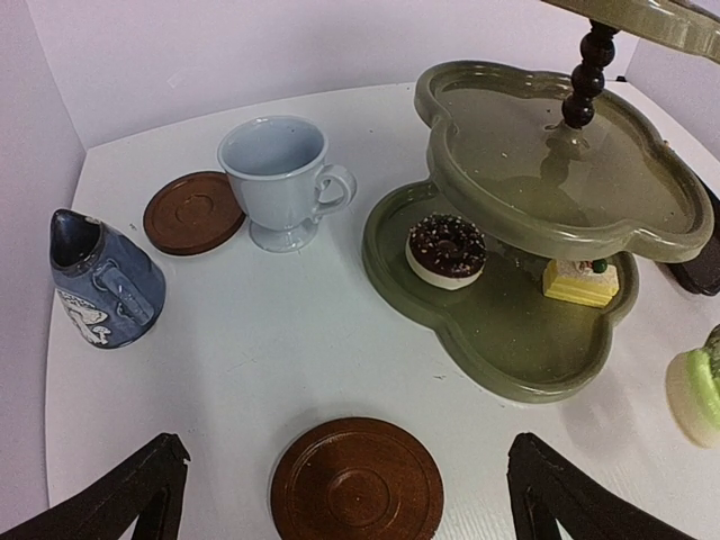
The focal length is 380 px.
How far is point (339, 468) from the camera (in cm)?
22.2
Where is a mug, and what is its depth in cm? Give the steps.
Position in the image: (271, 156)
Opposite edges: (240, 206), (328, 146)
Span in the image = sqrt((328 - 240)**2 + (206 - 146)**2) = 107 px
Physical span ~ 8.3 cm
Distance from the camera = focal length * physical span / span in the image = 380 * 8.3 / 107 = 29.5 cm
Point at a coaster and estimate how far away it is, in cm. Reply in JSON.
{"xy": [358, 478], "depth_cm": 21.9}
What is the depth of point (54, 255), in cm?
23.1
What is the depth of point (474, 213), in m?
0.19
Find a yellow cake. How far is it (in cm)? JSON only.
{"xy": [574, 281], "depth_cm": 28.8}
